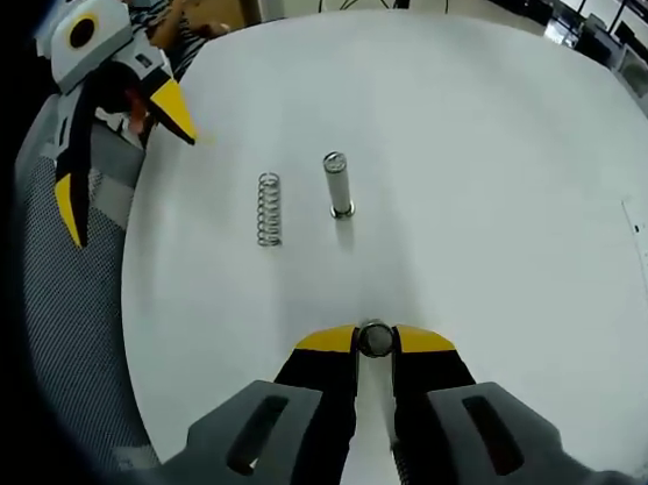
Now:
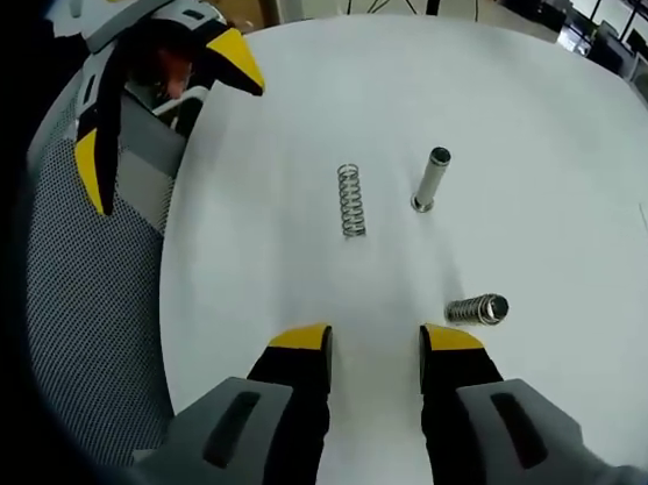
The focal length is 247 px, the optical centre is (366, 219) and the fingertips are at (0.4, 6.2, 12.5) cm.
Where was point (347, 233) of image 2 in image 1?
[263, 243]
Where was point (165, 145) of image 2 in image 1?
[127, 160]
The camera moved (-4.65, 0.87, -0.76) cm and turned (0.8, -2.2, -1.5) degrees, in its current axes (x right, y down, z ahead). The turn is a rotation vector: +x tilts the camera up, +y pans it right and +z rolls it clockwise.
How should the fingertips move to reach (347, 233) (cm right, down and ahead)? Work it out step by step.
Same point in image 1: (263, 243)
Lens distortion: small
With the camera's turn undone = (263, 243) rotated by (-0.8, 2.2, 1.5) degrees = (273, 244)
Parallax in x = 273 - 347 = -74 px
Pixels from centre = 273 - 366 = -93 px
Depth = (focal length * move right - pixels from centre * move ahead) / parallax = (247 * (-4.65) - (-93) * (-0.76)) / (-74) = (-1148.55 - 70.68) / (-74) = -1219.23 / (-74) = 16.5 cm
Right of the camera = (x - centre x) * depth / focal length = (347 - 366) * 16.5 / 247 = -1.3 cm
Down from the camera = (y - centre y) * depth / focal length = (233 - 219) * 16.5 / 247 = 0.9 cm
From the fingertips = (right, down, depth) - fingertips = (-1.3, 0.9, 16.5) - (0.4, 6.2, 12.5) = (-1.7, -5.3, 4.0) cm
If I closed now, would that point be between the fingertips? no
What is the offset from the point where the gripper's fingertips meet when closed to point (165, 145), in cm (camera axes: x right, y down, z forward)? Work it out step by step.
Same point in image 1: (127, 160)
Lens distortion: too large to triangulate
Depth ≈ 19.1 cm
Right of the camera ≈ -21.6 cm
Down from the camera ≈ -8.0 cm
From the fingertips = (right, down, depth) - fingertips = (-21.6, -8.0, 19.1) - (0.4, 6.2, 12.5) = (-22.0, -14.2, 6.6) cm
If I closed now, would that point be between the fingertips? no
